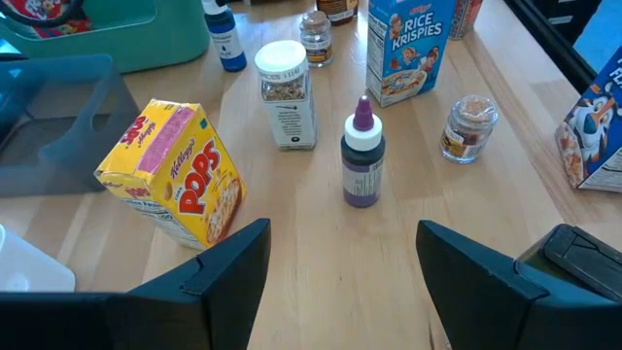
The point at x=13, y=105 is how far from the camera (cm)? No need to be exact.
approximately 41 cm
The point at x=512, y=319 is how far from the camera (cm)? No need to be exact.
approximately 6 cm
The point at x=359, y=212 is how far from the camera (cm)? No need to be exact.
approximately 30 cm
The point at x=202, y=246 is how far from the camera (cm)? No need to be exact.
approximately 27 cm
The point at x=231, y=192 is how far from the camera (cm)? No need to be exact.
approximately 29 cm
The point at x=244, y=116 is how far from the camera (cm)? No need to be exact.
approximately 39 cm
